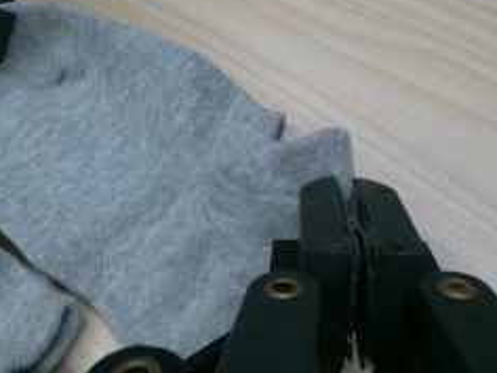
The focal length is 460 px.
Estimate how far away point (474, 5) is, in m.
0.17
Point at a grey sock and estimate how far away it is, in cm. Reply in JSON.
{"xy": [102, 142], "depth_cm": 14.3}
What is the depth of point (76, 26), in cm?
15.4
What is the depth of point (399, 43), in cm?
16.6
